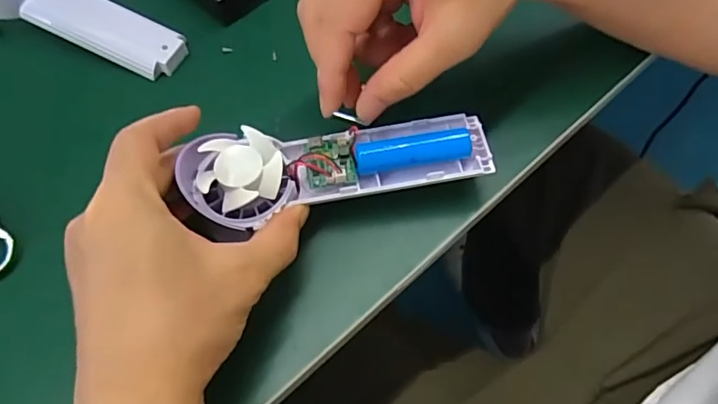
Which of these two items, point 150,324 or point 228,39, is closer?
point 150,324

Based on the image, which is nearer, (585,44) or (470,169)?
(470,169)

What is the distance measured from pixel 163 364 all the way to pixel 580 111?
0.296 meters

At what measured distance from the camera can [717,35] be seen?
0.332m

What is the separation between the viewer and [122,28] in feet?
1.209

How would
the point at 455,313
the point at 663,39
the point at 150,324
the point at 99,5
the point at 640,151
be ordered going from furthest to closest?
the point at 640,151 > the point at 455,313 > the point at 99,5 > the point at 663,39 > the point at 150,324

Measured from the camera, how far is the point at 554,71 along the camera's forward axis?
37.1 centimetres

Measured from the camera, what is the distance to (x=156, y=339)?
0.692ft

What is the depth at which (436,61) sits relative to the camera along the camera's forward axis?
268 millimetres

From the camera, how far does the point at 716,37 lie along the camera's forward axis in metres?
0.332

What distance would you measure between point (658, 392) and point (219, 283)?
1.122 ft

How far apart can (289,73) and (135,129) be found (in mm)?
144

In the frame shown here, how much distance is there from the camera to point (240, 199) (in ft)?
0.893

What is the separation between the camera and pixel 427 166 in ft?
0.993

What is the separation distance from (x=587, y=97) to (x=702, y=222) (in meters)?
0.226

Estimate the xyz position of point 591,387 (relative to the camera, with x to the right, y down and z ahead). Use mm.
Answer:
(180, 144, 403)

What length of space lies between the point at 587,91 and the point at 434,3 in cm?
15.9

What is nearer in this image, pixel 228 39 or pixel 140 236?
pixel 140 236

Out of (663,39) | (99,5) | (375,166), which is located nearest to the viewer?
(375,166)

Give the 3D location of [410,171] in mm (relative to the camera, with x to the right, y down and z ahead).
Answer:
(30, -18, 302)

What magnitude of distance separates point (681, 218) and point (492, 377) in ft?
0.785

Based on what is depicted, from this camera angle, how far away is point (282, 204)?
0.945ft

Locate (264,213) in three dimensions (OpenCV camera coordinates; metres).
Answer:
(-0.052, 0.007, 0.286)
